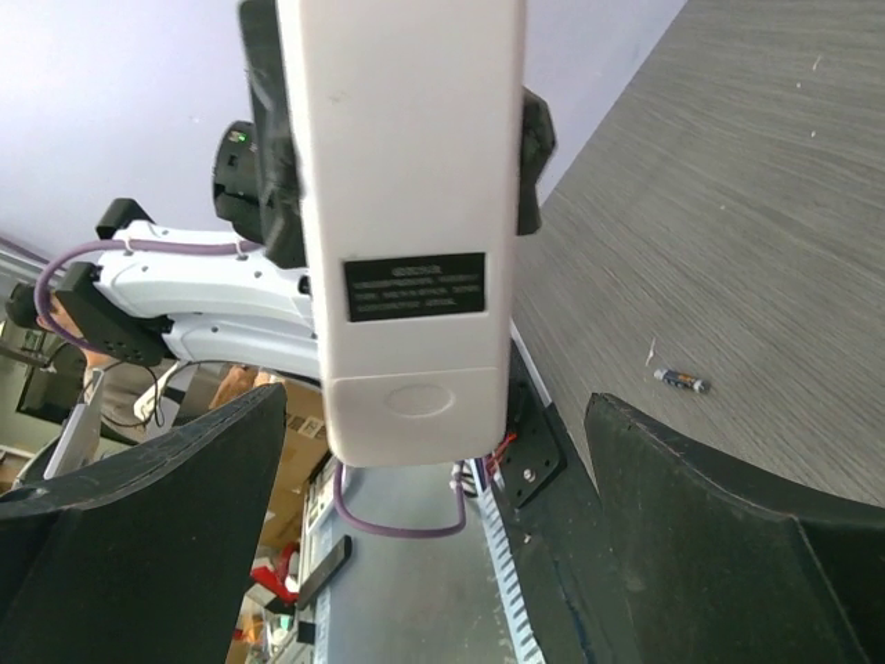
(1) how far is the black label off the gripper centerline, left or right, in mm? A rough figure will do. Use signs: + is right.
Solution: -11
(2) Determine the axial distance between the fingertips and the black label. Use mm. A rough figure will do.
Solution: 15
